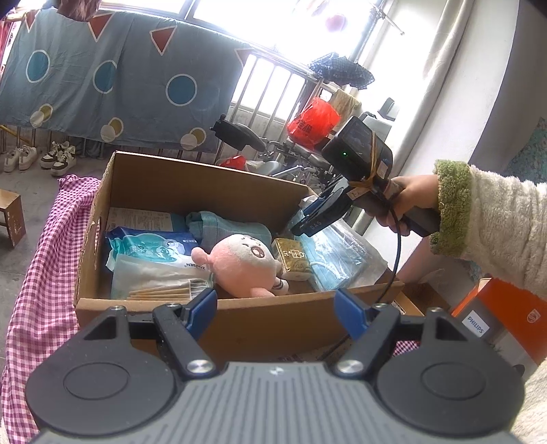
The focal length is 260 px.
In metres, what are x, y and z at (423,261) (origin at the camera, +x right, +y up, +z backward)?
(0.718, -0.134, -1.093)

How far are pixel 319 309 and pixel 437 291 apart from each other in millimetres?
1411

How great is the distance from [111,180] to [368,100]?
210.0 cm

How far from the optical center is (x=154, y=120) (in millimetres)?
1426

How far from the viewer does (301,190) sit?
51.1cm

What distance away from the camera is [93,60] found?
100.2cm

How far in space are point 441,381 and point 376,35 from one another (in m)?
2.550

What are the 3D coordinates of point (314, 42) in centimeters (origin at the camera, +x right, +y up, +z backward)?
(32.9, 159.2, -167.5)

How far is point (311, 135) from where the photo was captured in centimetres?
144.0

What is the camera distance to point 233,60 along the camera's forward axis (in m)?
1.380

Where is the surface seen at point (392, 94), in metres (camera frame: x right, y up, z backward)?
(0.893, 1.069, -1.593)

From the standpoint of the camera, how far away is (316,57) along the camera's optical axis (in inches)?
54.50

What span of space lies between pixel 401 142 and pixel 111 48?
5.723 feet

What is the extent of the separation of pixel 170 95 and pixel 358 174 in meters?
1.553

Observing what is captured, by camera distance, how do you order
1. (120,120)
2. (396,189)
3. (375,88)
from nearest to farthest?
1. (396,189)
2. (120,120)
3. (375,88)

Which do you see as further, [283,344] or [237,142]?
[237,142]

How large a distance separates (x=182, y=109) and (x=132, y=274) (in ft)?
5.133

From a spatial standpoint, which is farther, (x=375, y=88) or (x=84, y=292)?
(x=375, y=88)

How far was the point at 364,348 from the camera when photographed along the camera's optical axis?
0.067 metres

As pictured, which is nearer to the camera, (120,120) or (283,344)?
(283,344)

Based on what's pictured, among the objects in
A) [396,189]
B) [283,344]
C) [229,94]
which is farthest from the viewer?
[229,94]

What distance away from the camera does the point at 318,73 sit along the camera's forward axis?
144.5cm

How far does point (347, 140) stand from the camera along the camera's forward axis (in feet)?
0.949
